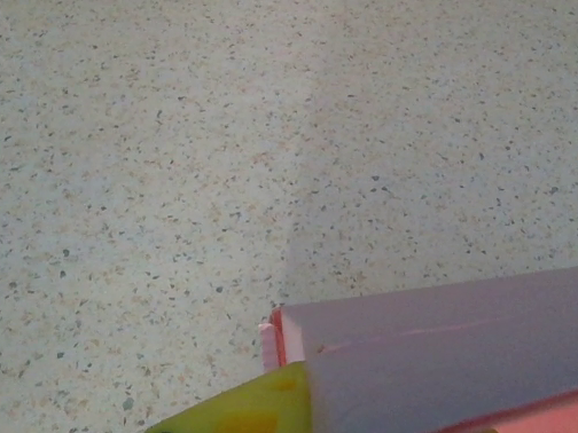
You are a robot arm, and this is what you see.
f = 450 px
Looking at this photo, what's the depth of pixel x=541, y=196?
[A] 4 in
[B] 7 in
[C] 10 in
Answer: [C]
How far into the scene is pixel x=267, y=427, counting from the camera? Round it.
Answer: 3 in
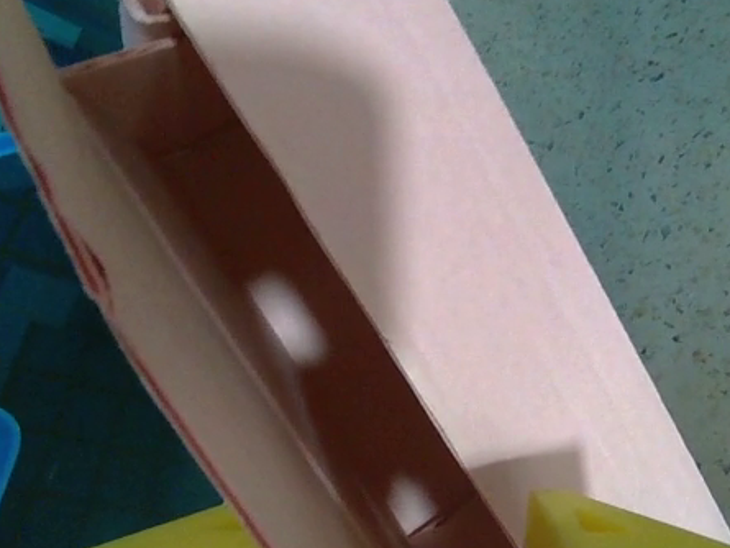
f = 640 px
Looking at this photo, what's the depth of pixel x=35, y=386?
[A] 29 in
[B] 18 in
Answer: [B]
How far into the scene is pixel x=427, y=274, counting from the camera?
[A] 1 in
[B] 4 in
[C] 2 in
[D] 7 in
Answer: [B]
